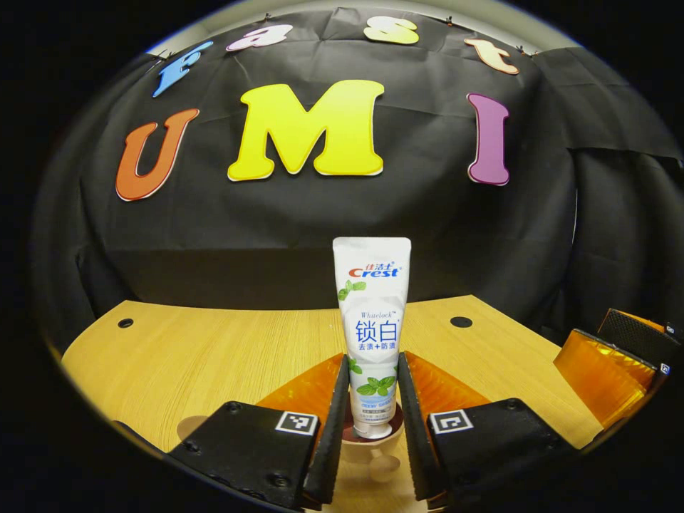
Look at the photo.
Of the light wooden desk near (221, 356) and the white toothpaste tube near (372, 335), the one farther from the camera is the light wooden desk.
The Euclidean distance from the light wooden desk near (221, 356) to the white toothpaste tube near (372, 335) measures 35 cm.
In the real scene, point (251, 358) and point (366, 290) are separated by 33 cm, point to point.
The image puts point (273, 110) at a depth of 39 cm.
